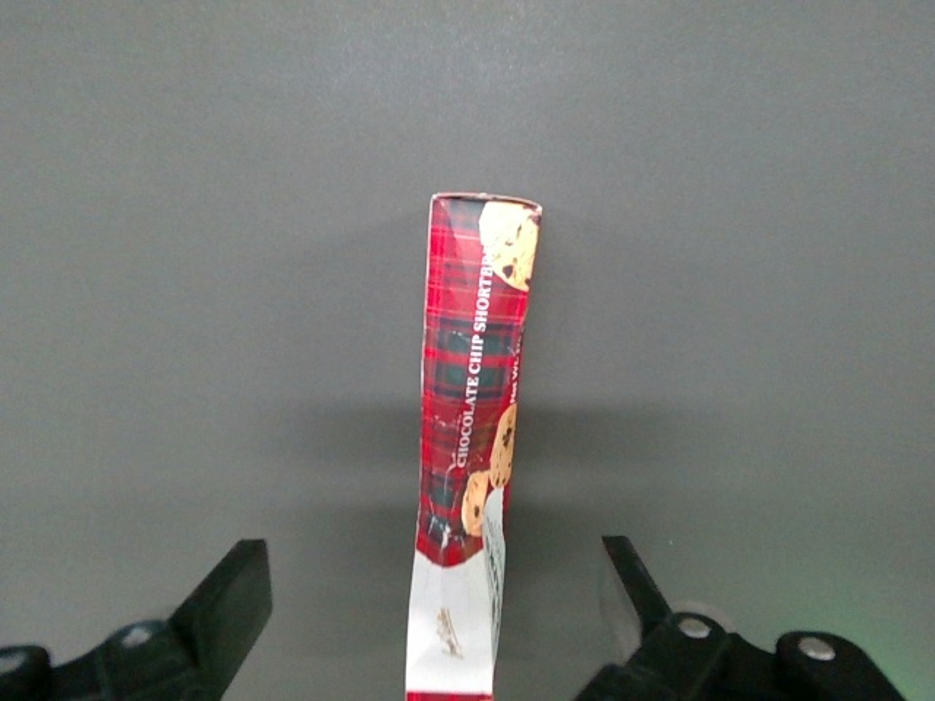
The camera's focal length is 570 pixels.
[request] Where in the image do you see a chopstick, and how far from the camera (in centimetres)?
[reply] not in the image
[request] Tell me whether the box at (475, 395) sits left of the fingers.
[reply] no
